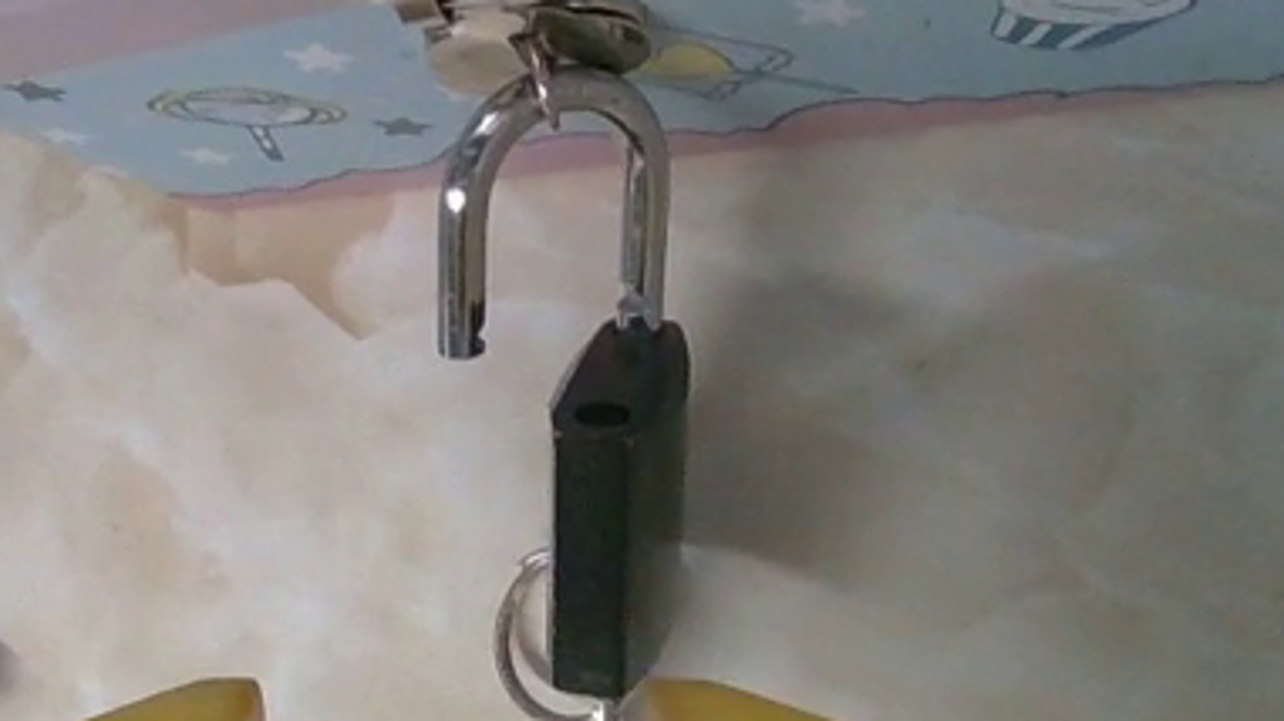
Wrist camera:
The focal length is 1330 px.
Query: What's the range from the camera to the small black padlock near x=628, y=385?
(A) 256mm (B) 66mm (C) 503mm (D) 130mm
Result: (D) 130mm
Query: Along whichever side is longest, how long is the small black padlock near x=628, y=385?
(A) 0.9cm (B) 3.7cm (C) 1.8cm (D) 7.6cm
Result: (B) 3.7cm
